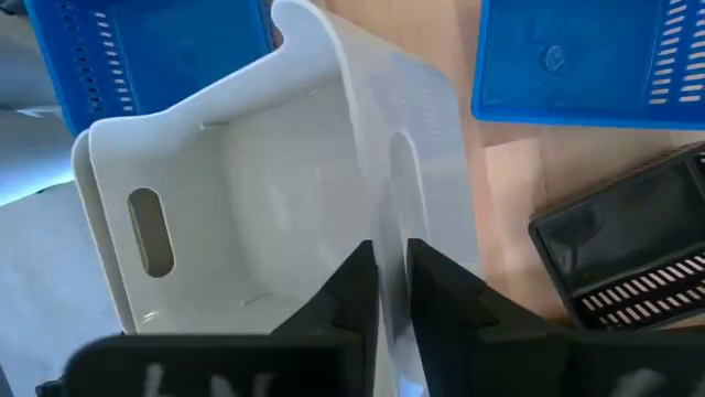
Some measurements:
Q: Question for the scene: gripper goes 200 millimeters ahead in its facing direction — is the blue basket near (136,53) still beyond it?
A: yes
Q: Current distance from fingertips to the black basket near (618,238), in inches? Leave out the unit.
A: 11.5
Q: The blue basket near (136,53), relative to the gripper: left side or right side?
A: left
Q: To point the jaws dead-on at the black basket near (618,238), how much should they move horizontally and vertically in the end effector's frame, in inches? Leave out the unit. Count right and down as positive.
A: 8.6, 3.2
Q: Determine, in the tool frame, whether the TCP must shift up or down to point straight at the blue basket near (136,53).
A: up
